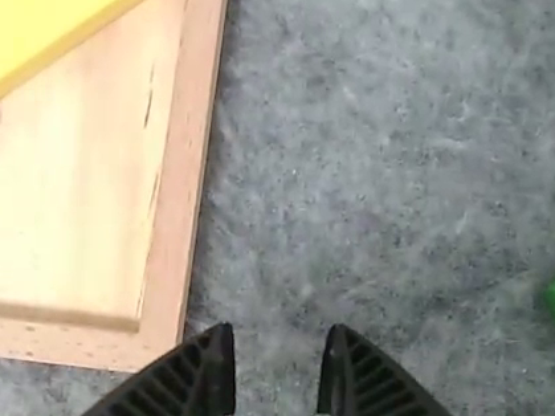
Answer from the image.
How do pixel (x=155, y=382) and pixel (x=449, y=102) compare, which is closer to the camera? Tell me briefly.
Between pixel (x=449, y=102) and pixel (x=155, y=382), the nearer to the camera turns out to be pixel (x=155, y=382).
Between pixel (x=209, y=7) and pixel (x=554, y=249), what's the distance, in inches? Tell me briefly.
Pixel (x=209, y=7) and pixel (x=554, y=249) sit about 4.5 in from each other.
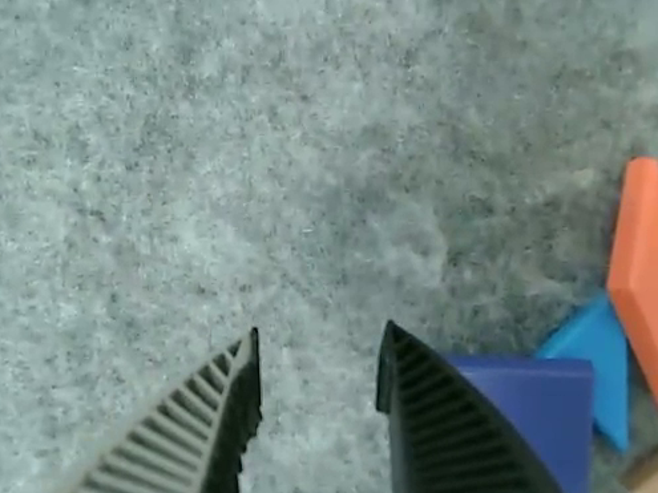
How do pixel (x=550, y=480) and pixel (x=443, y=245) compare, which is closer to the camera? Tell me briefly.
Between pixel (x=443, y=245) and pixel (x=550, y=480), the nearer to the camera turns out to be pixel (x=550, y=480).
Between pixel (x=326, y=136) and pixel (x=550, y=480), what's the distance, in inches? Tell me briefly.
Pixel (x=326, y=136) and pixel (x=550, y=480) sit about 4.0 in from each other.
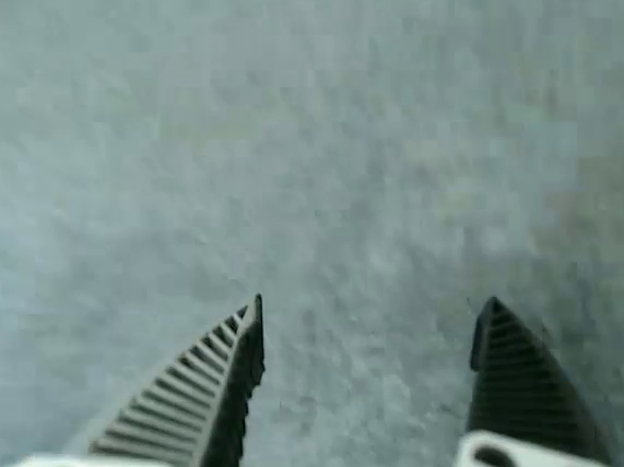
How do pixel (x=328, y=366) and pixel (x=278, y=180) compare, which is closer to the camera? Tell me briefly.
Between pixel (x=278, y=180) and pixel (x=328, y=366), the nearer to the camera turns out to be pixel (x=328, y=366).
Between pixel (x=328, y=366) and pixel (x=53, y=46), what's the distance, in inches? Tell me briefly.
Pixel (x=328, y=366) and pixel (x=53, y=46) sit about 10.3 in from each other.
